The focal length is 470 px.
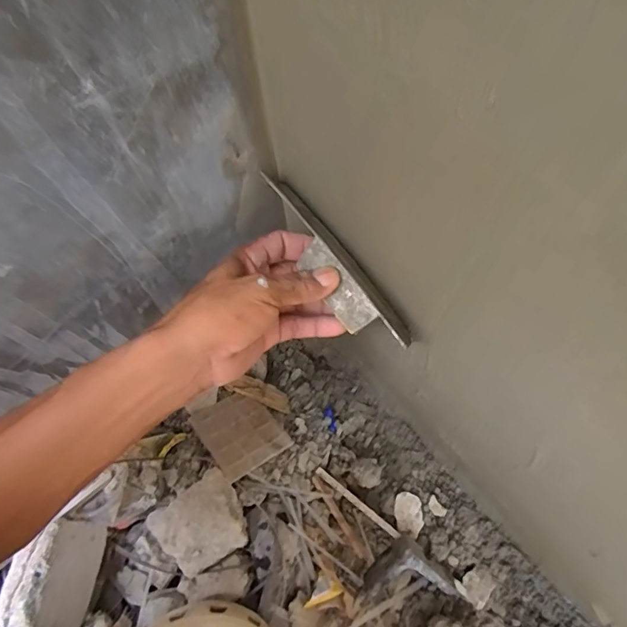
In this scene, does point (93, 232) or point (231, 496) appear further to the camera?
point (231, 496)

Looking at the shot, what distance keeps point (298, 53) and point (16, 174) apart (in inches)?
6.93

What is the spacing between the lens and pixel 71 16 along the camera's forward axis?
20.9 cm

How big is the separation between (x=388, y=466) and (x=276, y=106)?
453mm

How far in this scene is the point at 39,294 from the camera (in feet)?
1.017

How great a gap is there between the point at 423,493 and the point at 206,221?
42.1 cm

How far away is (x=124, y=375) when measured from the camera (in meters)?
0.293

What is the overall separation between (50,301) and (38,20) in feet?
0.579

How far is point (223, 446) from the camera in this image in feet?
1.779

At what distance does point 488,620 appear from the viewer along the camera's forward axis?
0.514 metres

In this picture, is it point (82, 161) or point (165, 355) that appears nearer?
point (82, 161)

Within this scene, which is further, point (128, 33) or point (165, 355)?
point (165, 355)

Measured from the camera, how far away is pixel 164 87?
0.264 m

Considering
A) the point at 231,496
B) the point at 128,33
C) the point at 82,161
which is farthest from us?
the point at 231,496

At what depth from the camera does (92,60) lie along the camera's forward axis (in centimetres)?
22.8

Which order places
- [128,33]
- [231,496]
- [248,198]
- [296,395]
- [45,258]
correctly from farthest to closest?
[296,395] → [231,496] → [248,198] → [45,258] → [128,33]

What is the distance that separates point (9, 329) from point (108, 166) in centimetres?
13.0

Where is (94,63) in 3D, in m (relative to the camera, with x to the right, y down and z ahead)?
(-0.103, -0.118, 0.230)

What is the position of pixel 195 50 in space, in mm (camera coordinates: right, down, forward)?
(-63, -142, 260)

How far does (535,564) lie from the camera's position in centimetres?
53.7

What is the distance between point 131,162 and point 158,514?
1.260 ft

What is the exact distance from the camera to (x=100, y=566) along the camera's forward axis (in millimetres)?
501

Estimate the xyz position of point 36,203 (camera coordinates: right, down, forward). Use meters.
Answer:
(-0.149, -0.059, 0.264)
